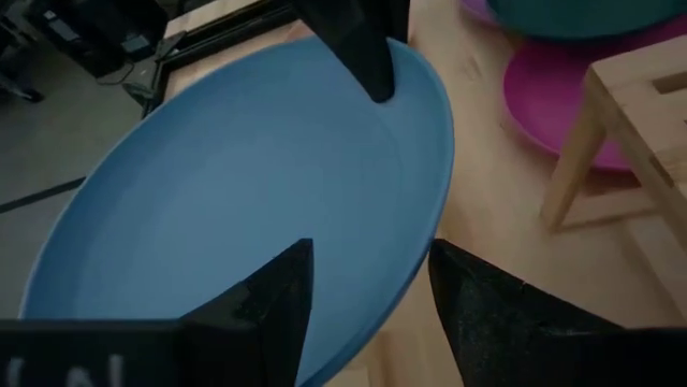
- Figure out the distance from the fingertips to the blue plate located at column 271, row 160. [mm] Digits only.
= 99
